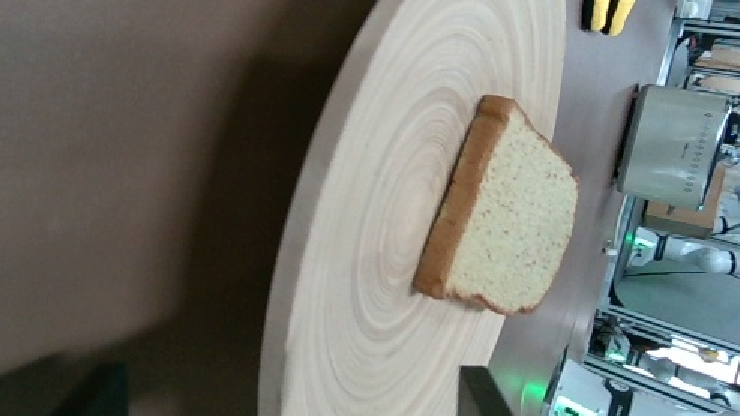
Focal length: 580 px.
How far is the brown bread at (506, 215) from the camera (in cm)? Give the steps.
Real size: about 10.8 cm
Opposite edges: (472, 306), (538, 132)
Apparent size = sqrt((538 - 472)^2 + (306 - 132)^2) = 186 px
Distance from the camera = focal length * real size / apparent size = 580 * 10.8 / 186 = 33.7 cm
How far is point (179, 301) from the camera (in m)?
0.173
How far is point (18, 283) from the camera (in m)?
0.125
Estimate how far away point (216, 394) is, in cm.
20.0
